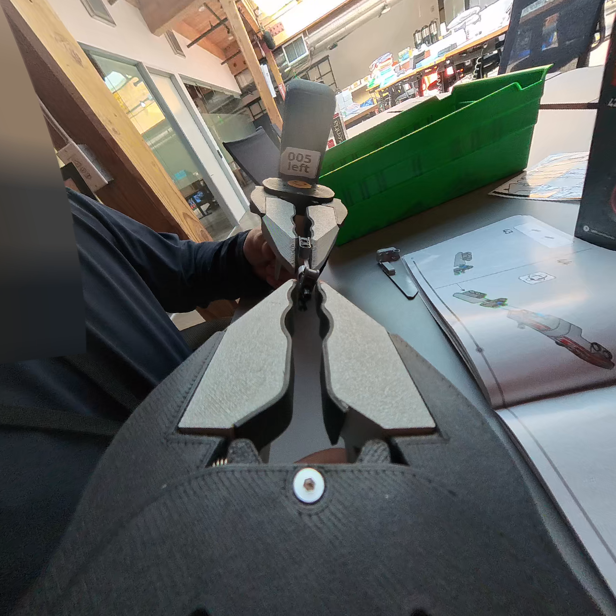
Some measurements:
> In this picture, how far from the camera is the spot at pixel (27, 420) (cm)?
20.0 centimetres
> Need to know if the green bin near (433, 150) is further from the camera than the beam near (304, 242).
yes
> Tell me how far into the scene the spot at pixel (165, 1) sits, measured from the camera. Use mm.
3467 millimetres
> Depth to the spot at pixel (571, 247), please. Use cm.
20.7 centimetres
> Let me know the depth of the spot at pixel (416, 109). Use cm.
44.7 centimetres
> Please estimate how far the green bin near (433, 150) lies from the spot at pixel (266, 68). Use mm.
5927 millimetres
